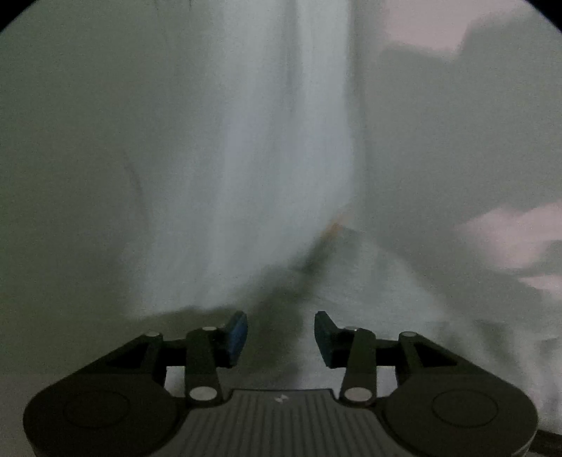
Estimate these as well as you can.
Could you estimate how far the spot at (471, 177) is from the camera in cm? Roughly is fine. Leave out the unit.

26

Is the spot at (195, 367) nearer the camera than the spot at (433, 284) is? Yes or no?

yes

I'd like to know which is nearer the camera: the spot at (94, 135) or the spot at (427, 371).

spot at (427, 371)

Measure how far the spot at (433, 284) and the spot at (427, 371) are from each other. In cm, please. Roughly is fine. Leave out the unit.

31

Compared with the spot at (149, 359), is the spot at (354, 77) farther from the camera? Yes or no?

yes

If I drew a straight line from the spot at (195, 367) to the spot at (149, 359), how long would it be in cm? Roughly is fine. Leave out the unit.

2

